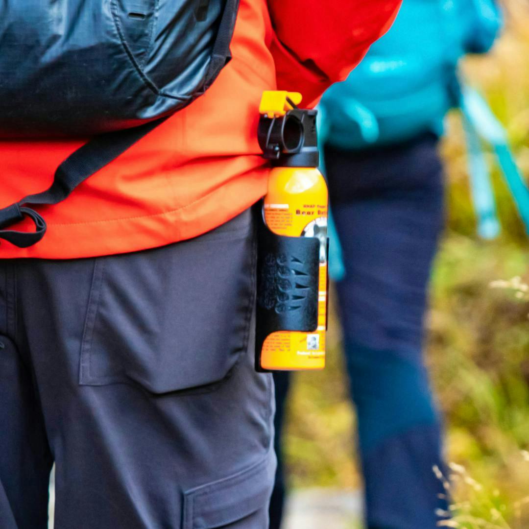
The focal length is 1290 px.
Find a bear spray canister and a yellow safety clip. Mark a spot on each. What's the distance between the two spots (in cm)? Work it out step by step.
Bear spray canister: pixel (294, 220), depth ≈ 104.6 cm
Yellow safety clip: pixel (278, 103), depth ≈ 102.4 cm
Offset across the image ≈ 9.4 cm
Depth offset = 104.6 - 102.4 = 2.2 cm
Straight-line distance = √(offset across the image² + depth offset²) = √(9.4² + 2.2²) = 9.7 cm
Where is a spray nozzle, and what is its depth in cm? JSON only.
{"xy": [287, 131], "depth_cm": 105.7}
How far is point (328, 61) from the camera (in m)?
1.069
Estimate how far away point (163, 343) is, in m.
1.015
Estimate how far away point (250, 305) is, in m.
1.066
